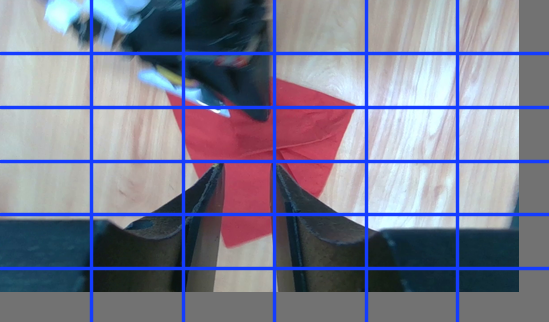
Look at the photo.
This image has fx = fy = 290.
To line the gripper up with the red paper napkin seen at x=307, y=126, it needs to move 6 cm right.
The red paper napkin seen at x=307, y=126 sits 28 cm from the camera.
